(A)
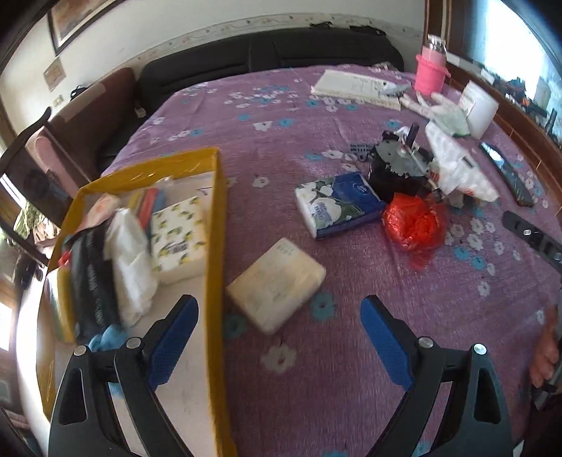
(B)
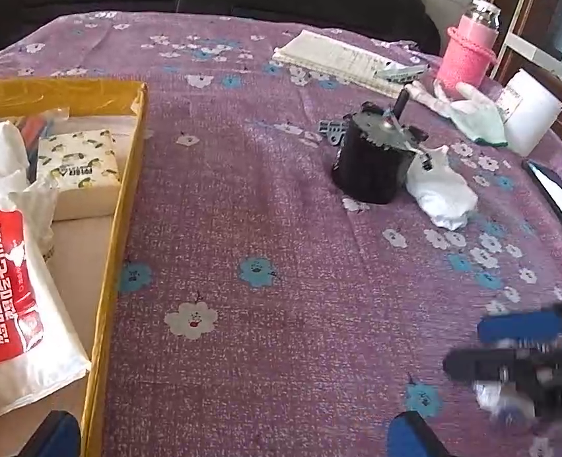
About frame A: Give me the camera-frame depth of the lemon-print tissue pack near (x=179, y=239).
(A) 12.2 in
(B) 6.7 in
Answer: B
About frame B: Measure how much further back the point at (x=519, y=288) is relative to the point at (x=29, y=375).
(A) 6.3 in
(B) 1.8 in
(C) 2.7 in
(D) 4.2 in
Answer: A
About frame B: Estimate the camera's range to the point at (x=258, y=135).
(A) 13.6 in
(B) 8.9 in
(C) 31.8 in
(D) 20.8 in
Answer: A
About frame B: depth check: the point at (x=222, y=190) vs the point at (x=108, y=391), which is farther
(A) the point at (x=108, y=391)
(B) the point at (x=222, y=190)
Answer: B
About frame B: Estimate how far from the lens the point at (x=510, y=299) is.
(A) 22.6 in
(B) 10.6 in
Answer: B
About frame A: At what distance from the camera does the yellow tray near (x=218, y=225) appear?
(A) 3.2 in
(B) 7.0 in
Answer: B
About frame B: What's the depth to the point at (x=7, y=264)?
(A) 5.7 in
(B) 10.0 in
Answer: A
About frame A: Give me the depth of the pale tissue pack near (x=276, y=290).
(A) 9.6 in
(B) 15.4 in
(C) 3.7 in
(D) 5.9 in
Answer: D
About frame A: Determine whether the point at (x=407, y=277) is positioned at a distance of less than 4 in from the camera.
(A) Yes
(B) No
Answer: B
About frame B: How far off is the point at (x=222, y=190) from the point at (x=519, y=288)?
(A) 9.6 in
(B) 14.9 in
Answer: A
